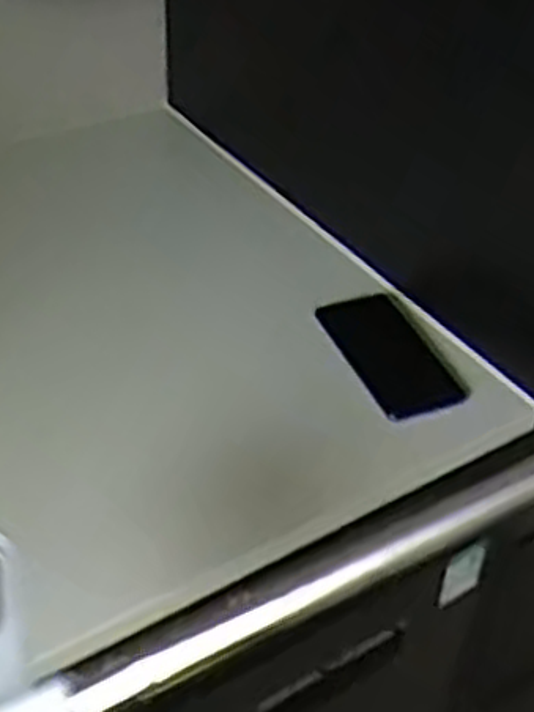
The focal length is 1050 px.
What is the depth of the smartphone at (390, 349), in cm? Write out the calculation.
Edge pixels: (348, 299), (433, 412)
Physical size parallel to the image plane ≈ 11.7 cm
Size in the image = sqrt((433 - 348)^2 + (412 - 299)^2) = 141 px
Distance = focal length * physical size / size in the image = 1050 * 11.7 / 141 = 87.1 cm
